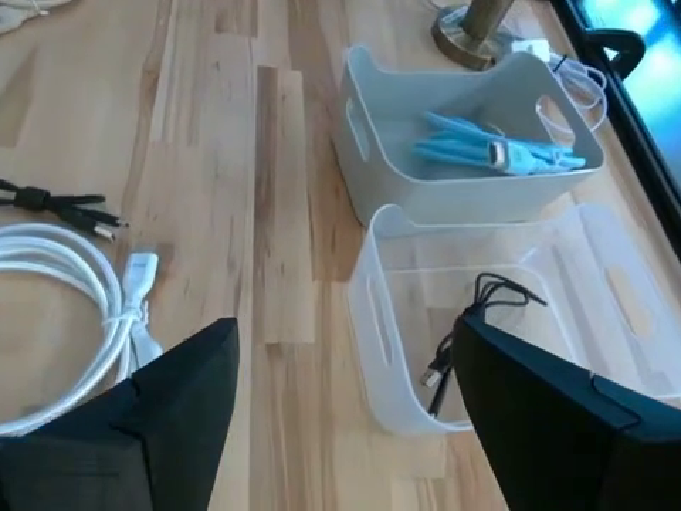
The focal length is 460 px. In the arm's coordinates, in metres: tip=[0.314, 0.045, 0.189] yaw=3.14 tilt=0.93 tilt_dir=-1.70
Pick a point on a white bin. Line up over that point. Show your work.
White bin: pixel (447, 193)
Where the gripper would land: (273, 462)
Offset right in the picture ≈ 0.109 m
Offset up in the picture ≈ 0.166 m
Picture right, in the arm's axes = (cos(yaw), sin(yaw)) = (cos(3.14), sin(3.14)) = (-1.000, 0.002)
Picture up, in the arm's axes = (-sin(yaw), cos(yaw)) = (-0.002, -1.000)
Move = offset right × picture right + offset up × picture up = 0.109 × (-1.000, 0.002) + 0.166 × (-0.002, -1.000) = (-0.109, -0.166) m
Target = tip + move = (0.314, 0.045) + (-0.109, -0.166) = (0.205, -0.121) m
Length of the move = √((-0.109)² + (-0.166)²) = 0.199 m
Lined up to begin with (within 0.02 m)? 0.199 ≥ 0.02, so no
